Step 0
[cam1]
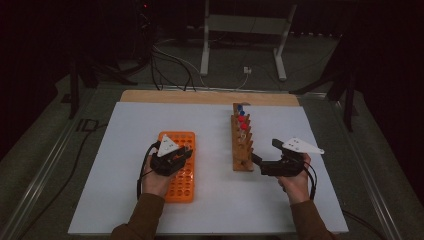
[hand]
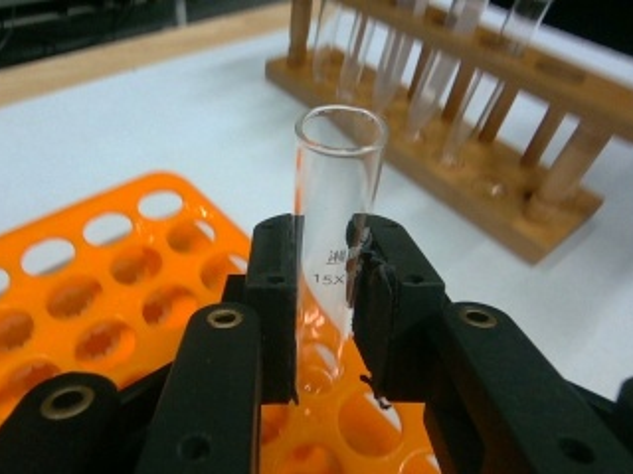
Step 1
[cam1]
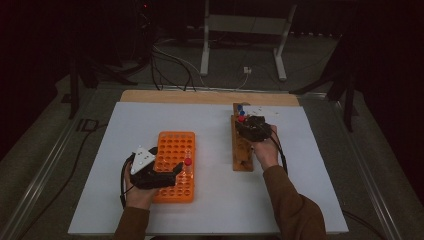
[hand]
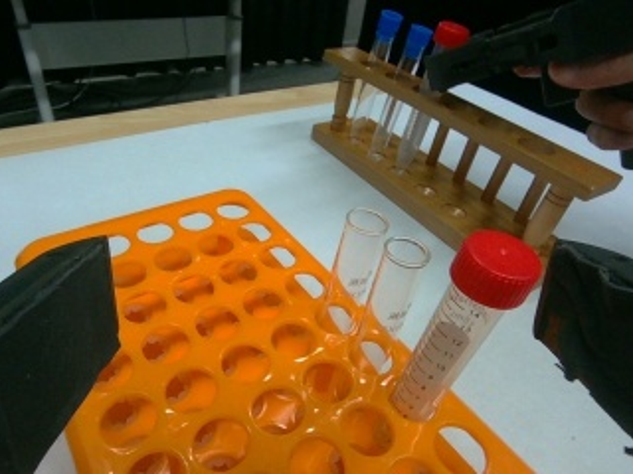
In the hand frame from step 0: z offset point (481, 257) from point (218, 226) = 7.3 cm
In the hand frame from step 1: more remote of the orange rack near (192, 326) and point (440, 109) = Point (440, 109)
